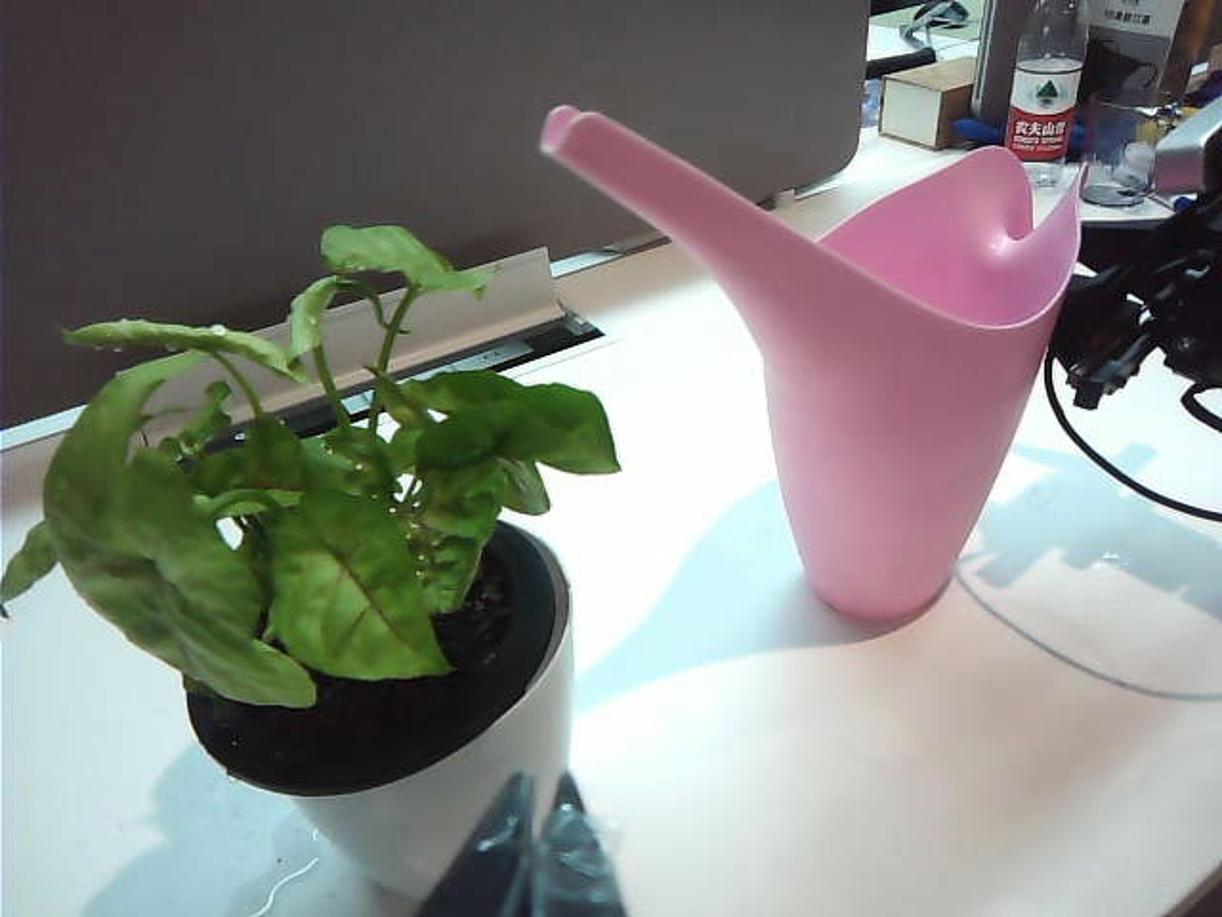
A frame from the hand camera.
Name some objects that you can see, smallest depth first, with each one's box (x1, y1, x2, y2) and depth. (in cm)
potted green plant: [0, 225, 619, 896]; 21.9 cm
pink watering can: [540, 107, 1079, 619]; 33.8 cm
dark gray partition panel: [0, 0, 867, 426]; 63.0 cm
plastic water bottle: [1006, 0, 1088, 187]; 88.9 cm
clear glass cup: [1081, 90, 1180, 206]; 89.6 cm
cardboard box: [880, 57, 976, 149]; 109.3 cm

